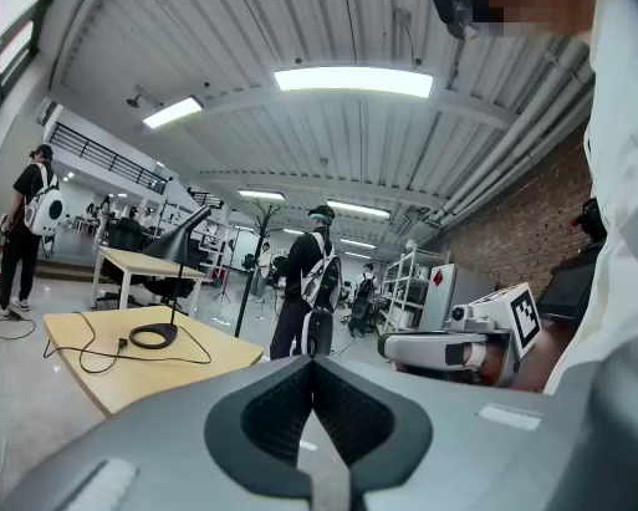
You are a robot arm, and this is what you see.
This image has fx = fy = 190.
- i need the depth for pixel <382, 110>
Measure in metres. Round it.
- 1.6 m.
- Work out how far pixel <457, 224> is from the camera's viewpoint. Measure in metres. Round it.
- 2.8 m.
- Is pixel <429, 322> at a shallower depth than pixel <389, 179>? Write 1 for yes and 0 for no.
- 1
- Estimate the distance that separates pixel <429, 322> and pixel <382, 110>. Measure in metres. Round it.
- 2.3 m.
